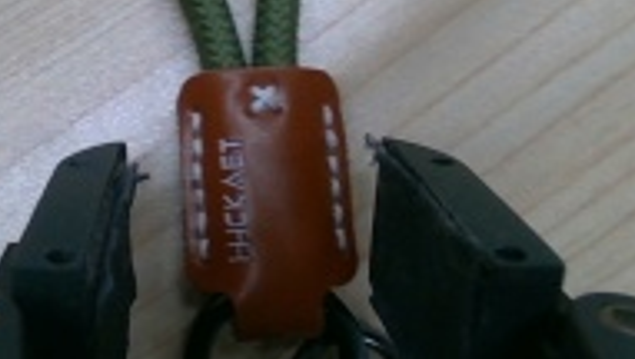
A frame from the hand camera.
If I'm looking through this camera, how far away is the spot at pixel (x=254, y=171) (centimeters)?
10.3 cm
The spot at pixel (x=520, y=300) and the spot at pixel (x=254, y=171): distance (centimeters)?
4.2 cm
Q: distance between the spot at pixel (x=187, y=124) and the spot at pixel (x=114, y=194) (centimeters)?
2.1 cm
